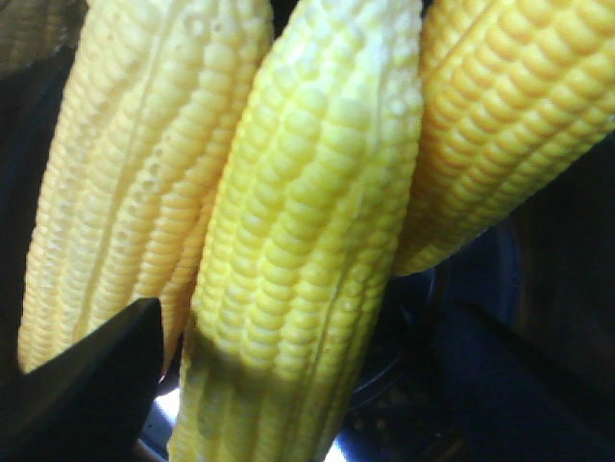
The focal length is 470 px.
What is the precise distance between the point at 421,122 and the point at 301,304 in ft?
0.157

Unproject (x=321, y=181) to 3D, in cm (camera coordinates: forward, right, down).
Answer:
(9.5, 0.3, -0.7)

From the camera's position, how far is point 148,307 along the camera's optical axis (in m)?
0.103

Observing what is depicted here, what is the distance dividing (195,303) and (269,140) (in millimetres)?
50

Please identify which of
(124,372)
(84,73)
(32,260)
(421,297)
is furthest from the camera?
(421,297)

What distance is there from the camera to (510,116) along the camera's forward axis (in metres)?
0.101

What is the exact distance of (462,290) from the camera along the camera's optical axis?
0.185m

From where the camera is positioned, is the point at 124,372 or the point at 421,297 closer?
the point at 124,372

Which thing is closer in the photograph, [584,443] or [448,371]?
[584,443]

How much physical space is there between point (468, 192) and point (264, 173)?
51 mm

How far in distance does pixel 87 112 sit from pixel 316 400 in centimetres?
8.7

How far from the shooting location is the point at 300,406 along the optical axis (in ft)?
0.389

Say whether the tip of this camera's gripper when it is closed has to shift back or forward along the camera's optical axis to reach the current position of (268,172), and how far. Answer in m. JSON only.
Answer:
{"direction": "back", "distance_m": 0.022}

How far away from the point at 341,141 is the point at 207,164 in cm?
3.6

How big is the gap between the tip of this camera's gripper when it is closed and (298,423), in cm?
2.2

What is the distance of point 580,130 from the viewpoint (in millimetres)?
99

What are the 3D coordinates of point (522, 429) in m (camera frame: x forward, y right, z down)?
(0.070, 0.031, 0.031)

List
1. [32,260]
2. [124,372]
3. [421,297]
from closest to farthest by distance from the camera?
1. [124,372]
2. [32,260]
3. [421,297]

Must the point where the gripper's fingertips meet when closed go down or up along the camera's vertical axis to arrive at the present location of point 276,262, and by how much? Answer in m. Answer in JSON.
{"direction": "up", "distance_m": 0.020}

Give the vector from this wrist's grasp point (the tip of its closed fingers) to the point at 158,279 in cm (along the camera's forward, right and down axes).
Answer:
(1.0, -4.1, -1.3)

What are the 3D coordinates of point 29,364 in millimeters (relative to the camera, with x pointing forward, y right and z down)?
(148, -86, 45)

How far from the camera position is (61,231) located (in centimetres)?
12.3

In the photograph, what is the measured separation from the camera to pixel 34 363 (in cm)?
14.6

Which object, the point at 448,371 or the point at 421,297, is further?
the point at 421,297

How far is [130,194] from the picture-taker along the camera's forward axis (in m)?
0.114

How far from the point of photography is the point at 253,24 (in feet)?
0.329

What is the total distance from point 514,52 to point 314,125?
4.1 cm
